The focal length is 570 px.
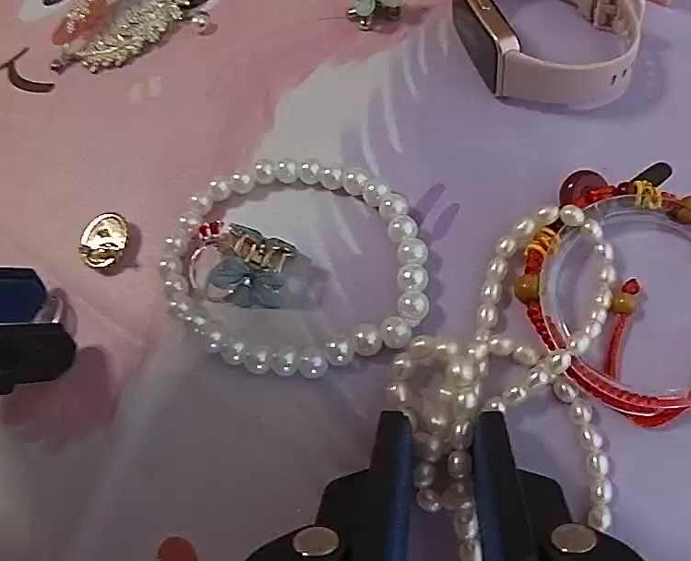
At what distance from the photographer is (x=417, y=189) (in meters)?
0.17

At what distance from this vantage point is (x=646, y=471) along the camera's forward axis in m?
0.12

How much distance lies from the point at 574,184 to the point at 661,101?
52mm

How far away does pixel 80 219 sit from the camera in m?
0.19

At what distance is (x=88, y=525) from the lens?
0.458ft

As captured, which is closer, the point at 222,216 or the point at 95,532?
the point at 95,532

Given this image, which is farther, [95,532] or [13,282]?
[13,282]

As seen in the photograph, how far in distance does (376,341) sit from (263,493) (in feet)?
0.16

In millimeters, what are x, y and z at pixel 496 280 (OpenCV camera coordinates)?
(38, 0, 142)

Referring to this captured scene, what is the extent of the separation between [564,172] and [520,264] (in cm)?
3.6

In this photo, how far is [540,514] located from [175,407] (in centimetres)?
10.2

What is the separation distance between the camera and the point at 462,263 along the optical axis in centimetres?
15.3

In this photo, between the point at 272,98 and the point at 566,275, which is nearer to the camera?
the point at 566,275

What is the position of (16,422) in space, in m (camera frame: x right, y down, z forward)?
(-0.107, 0.044, 0.159)

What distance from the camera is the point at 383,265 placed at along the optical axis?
0.513 feet

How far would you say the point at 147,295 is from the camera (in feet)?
0.55

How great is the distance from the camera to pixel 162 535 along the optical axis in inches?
5.30

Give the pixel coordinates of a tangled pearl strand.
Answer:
(459, 381)
